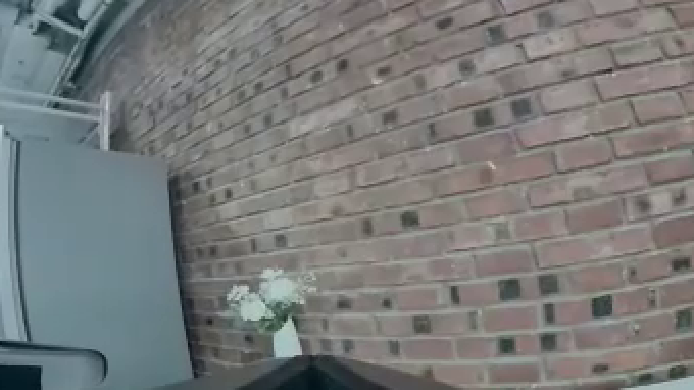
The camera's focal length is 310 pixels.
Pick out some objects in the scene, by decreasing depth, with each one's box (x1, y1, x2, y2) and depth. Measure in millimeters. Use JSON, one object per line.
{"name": "white vase", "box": [271, 319, 302, 357], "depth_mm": 741}
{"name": "white flower bouquet", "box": [227, 270, 316, 333], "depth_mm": 711}

